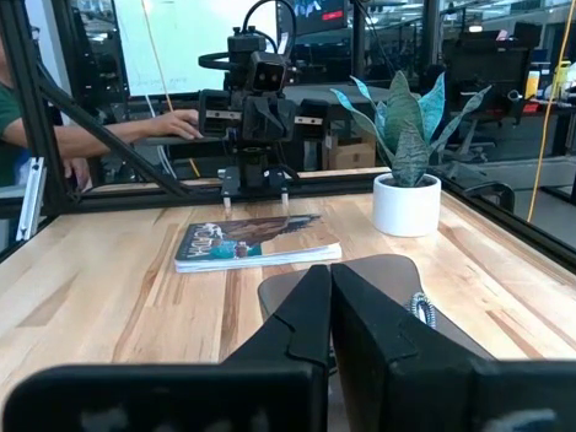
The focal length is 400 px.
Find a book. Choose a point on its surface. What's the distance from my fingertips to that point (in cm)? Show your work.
Where the fingertips would meet: at (334, 276), depth ≈ 10.9 cm
Book: at (272, 241), depth ≈ 56.2 cm
Ahead = object depth - fingertip depth = 56.2 - 10.9 = 45.3 cm
Right of the fingertips ≈ -4.4 cm
Down from the fingertips ≈ 2.6 cm
Total distance = sqrt(ahead^2 + right^2 + down^2) = sqrt(45.3^2 + (-4.4)^2 + 2.6^2) = 45.6 cm
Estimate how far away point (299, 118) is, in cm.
60.2
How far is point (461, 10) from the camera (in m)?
3.474
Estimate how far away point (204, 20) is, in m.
2.811
